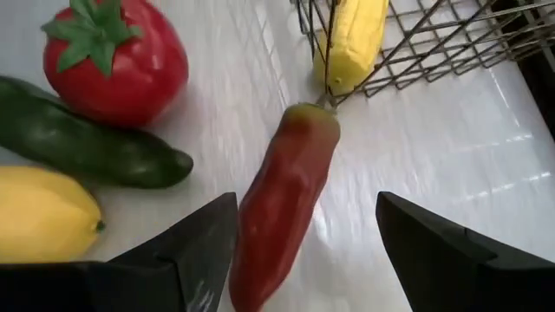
**In the camera on the hand, the round yellow fruit is how much up or down from the gripper center line?
[A] down by 2.0 cm
[B] up by 2.0 cm**
A

**Tell me whether the long dark green vegetable located at (x=114, y=156) sits left of the fingers.
[A] No
[B] Yes**
B

**How far do the arm's fingertips sit from the red tomato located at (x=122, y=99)?
[A] 11.0 cm
[B] 5.9 cm
[C] 1.7 cm
[D] 3.1 cm**
A

**Give me the depth of the round yellow fruit.
[A] 13.2 cm
[B] 6.3 cm**
A

**The round yellow fruit, left or right of the fingertips, and how much?
[A] right by 12.0 cm
[B] left by 12.0 cm**
B

**How far is the long dark green vegetable located at (x=114, y=156) beyond where the jaws currently end, along the gripper axis?
[A] 4.9 cm
[B] 7.1 cm**
A

